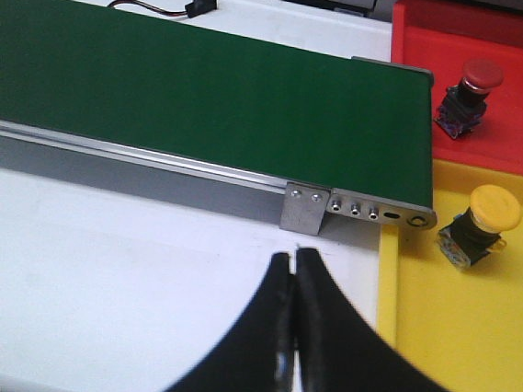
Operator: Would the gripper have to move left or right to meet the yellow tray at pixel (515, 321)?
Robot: Going by the photo, right.
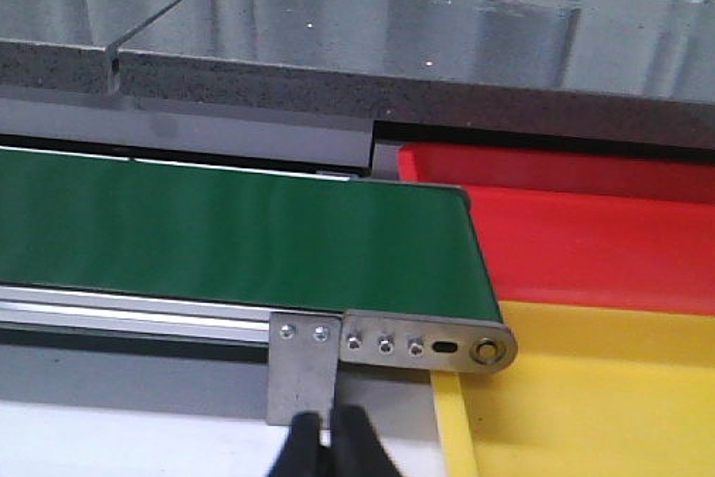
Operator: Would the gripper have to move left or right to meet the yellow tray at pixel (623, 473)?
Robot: Going by the photo, right.
